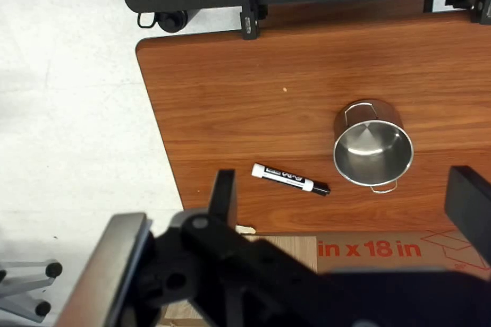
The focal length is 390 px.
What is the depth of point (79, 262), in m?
2.10
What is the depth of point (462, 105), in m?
0.51
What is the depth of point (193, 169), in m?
0.61
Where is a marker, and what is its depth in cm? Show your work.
Pixel: (262, 172)
Endpoints: (252, 169), (330, 191)
Size in the image = sqrt((330 - 252)^2 + (191 - 169)^2) = 81 px
Physical size: about 12.1 cm
Depth = focal length * physical size / size in the image = 390 * 12.1 / 81 = 58.3 cm
